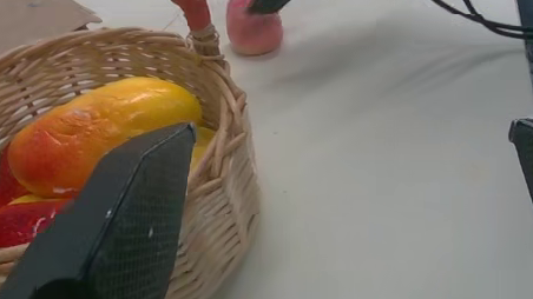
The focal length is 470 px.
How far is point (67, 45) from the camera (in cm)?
31.5
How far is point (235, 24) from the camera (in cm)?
45.3
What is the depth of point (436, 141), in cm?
36.4
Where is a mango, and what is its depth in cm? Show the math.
Position in the image: (56, 153)
Edge pixels: (18, 179), (177, 85)
Apparent span = √((177 − 18)² + (179 − 85)²) = 185 px
Physical span ≈ 10.3 cm
Distance = focal length × physical span / apparent span = 470 × 10.3 / 185 = 26.2 cm
